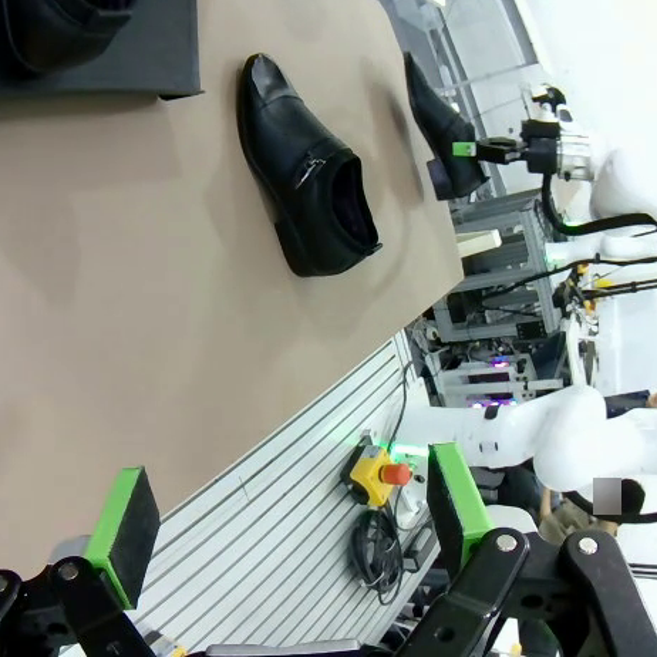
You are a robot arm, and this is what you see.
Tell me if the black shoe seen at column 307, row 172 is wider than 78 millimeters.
Yes

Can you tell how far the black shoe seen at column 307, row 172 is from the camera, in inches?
20.7

